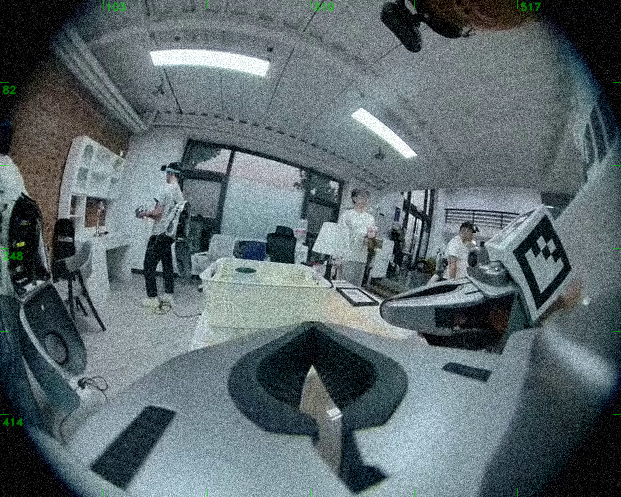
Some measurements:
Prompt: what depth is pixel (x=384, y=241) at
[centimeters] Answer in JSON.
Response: {"result_cm": 339}

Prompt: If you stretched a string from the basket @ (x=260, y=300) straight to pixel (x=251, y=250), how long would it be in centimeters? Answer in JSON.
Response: {"result_cm": 220}

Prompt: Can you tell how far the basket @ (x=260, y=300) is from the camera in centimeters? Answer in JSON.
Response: {"result_cm": 35}

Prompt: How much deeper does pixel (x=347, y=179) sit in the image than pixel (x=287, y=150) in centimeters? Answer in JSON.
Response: {"result_cm": 89}

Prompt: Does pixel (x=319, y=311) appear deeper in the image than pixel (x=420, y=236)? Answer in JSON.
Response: {"result": false}

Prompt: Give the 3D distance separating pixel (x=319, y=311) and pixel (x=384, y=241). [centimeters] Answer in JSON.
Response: {"result_cm": 350}

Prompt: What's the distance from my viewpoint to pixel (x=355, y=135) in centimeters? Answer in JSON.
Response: {"result_cm": 208}

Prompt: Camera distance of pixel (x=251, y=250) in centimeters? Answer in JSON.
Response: {"result_cm": 237}

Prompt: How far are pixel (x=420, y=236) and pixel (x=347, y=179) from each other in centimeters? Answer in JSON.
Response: {"result_cm": 484}

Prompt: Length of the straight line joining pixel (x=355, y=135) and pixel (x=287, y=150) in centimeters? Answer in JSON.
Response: {"result_cm": 125}

